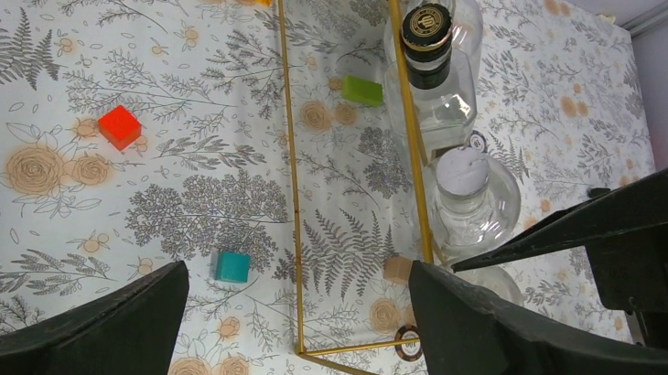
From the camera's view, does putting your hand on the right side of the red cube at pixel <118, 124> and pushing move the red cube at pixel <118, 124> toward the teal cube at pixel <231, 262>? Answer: No.
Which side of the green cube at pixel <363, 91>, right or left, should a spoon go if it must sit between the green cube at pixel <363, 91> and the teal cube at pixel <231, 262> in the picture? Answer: Left.
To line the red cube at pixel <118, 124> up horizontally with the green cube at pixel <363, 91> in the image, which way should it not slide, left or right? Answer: Left.
